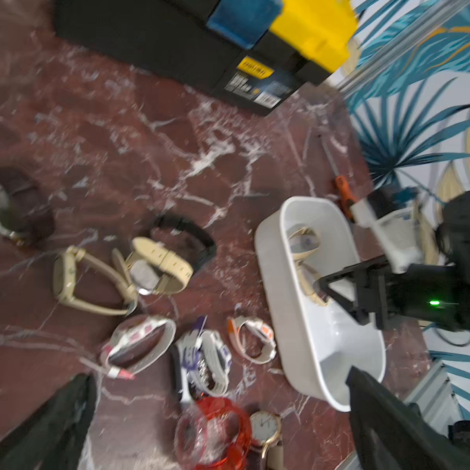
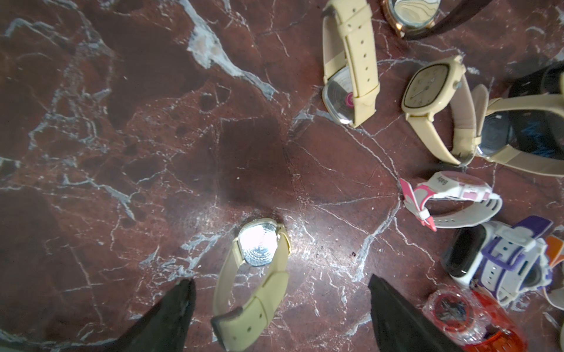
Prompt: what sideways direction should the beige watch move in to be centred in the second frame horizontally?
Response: left

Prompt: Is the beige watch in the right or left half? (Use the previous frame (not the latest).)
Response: left

